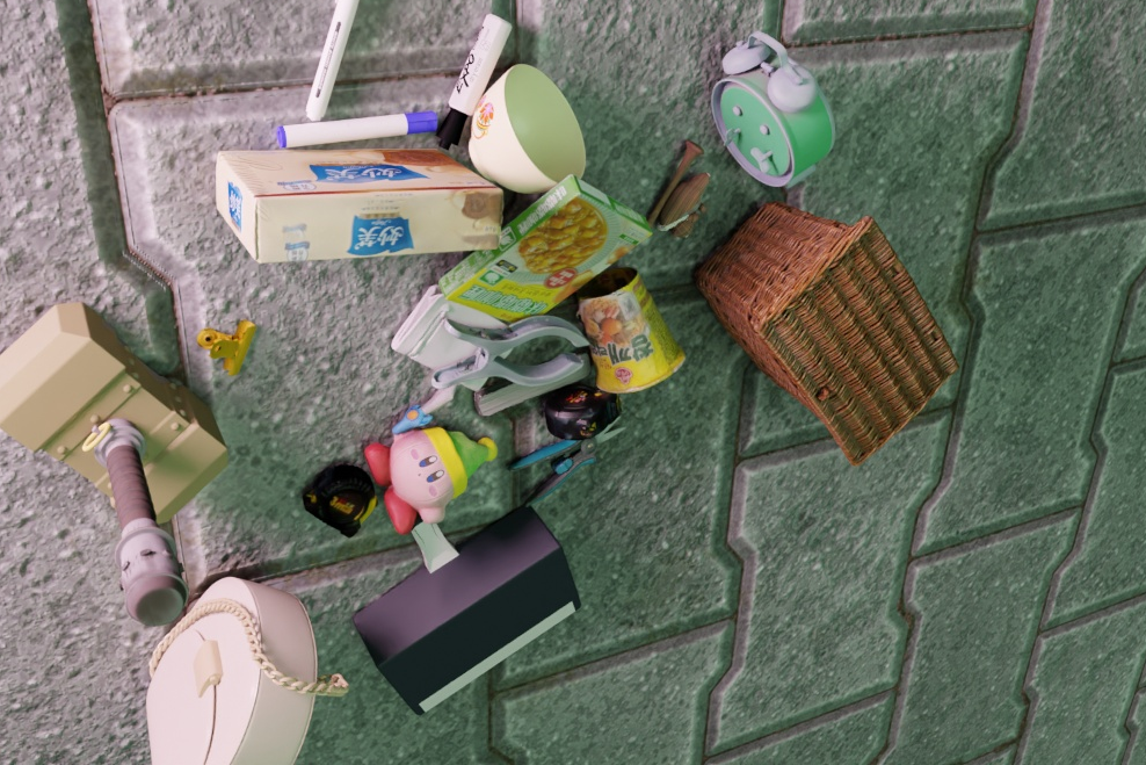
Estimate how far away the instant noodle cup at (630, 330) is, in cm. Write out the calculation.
Edges: (593, 279), (654, 385)
Physical size parallel to the image plane ≈ 12.9 cm
Size in pixels = √((654 - 593)² + (385 - 279)²) = 122 px
Focal length ≈ 1060 px
Distance from the camera = focal length · physical size / size in pixels = 1060 · 12.9 / 122 = 112.1 cm
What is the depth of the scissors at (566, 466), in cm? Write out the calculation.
Edges: (525, 504), (625, 426)
Physical size parallel to the image plane ≈ 14.1 cm
Size in pixels = √((625 - 525)² + (504 - 426)²) = 127 px
Distance from the camera = focal length · physical size / size in pixels = 1060 · 14.1 / 127 = 117.7 cm
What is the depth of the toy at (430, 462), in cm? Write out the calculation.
Edges: (485, 436), (400, 533)
Physical size parallel to the image plane ≈ 13.3 cm
Size in pixels = √((485 - 400)² + (533 - 436)²) = 129 px
Distance from the camera = focal length · physical size / size in pixels = 1060 · 13.3 / 129 = 109.3 cm
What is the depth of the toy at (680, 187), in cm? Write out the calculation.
Edges: (701, 148), (660, 231)
Physical size parallel to the image plane ≈ 9.6 cm
Size in pixels = √((701 - 660)² + (231 - 148)²) = 93 px
Distance from the camera = focal length · physical size / size in pixels = 1060 · 9.6 / 93 = 109.4 cm
